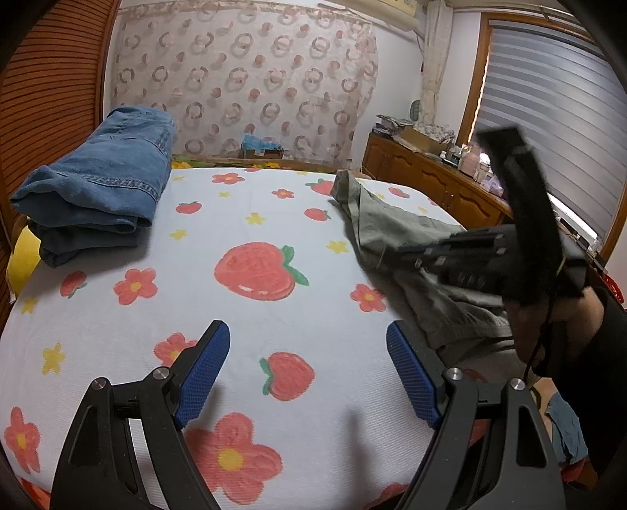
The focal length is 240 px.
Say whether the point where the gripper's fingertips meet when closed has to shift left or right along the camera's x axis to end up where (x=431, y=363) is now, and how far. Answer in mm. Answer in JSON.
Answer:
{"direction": "right", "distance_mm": 46}

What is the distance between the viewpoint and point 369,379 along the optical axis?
146 millimetres

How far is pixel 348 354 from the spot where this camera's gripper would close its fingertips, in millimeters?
51

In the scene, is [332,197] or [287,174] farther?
[287,174]

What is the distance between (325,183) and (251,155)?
4.953ft

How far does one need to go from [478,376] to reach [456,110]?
2215 millimetres

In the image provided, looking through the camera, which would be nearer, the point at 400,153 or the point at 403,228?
the point at 403,228

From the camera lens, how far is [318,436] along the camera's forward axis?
0.112m

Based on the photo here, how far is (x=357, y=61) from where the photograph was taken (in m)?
1.525

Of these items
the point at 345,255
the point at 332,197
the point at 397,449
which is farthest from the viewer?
the point at 332,197

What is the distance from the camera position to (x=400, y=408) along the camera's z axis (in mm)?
130

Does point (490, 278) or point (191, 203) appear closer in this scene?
point (490, 278)

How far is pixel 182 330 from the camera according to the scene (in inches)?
5.78

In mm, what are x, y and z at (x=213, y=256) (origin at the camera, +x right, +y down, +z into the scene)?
(-87, -7, 212)

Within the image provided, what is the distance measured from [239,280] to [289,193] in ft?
0.643

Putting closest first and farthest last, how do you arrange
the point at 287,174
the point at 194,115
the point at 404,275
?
the point at 404,275
the point at 287,174
the point at 194,115

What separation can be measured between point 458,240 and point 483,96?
212.7cm

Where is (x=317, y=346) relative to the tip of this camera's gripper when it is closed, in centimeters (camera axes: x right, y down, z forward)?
(0.7, 2.2, 3.1)

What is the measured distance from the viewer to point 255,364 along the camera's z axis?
0.142 m

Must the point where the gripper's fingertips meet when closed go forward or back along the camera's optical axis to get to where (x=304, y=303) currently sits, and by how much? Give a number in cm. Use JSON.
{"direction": "forward", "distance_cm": 6.0}

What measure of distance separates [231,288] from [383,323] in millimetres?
127

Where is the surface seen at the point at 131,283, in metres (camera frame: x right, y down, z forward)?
(-0.149, 0.017, 0.164)

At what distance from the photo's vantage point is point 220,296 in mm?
178

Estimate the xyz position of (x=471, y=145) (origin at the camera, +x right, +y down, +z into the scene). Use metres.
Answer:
(1.269, -0.918, 1.395)

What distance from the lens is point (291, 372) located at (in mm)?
143

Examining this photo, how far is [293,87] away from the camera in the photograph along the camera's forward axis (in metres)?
1.599

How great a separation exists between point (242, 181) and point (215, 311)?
25.6 centimetres
